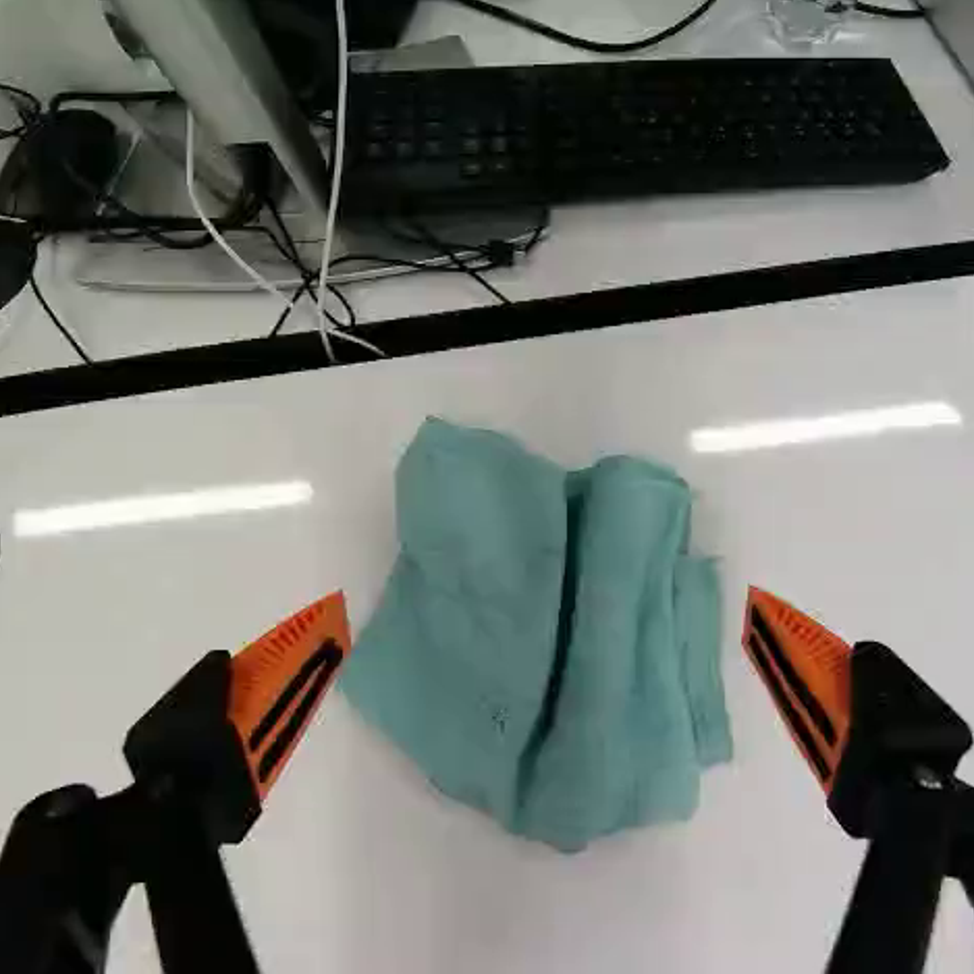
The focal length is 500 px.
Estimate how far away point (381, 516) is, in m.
0.312
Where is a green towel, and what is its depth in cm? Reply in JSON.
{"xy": [559, 634], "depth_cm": 27.2}
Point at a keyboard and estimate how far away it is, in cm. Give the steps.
Position in the image: (628, 125)
Edges: (347, 143), (928, 125)
Apparent size = √((928 − 347)² + (143 − 125)²) = 581 px
Real size ≈ 42.4 cm
Distance from the camera = focal length × real size / apparent size = 500 × 42.4 / 581 = 36.5 cm
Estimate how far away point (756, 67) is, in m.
0.373
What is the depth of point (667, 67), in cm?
37.1
